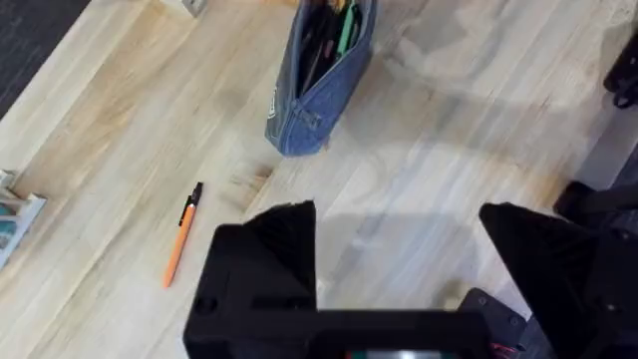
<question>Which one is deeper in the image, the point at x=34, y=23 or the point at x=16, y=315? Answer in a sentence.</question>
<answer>I think the point at x=34, y=23.</answer>
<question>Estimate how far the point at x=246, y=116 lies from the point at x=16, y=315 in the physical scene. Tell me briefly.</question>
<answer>Roughly 42.1 centimetres in a straight line.</answer>
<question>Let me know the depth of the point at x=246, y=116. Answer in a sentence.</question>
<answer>Its depth is about 50.6 centimetres.</answer>
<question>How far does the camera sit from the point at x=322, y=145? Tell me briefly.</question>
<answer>48.4 centimetres from the camera.</answer>
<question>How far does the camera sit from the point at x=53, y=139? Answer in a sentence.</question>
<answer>The camera is 53.8 centimetres from the point at x=53, y=139.</answer>
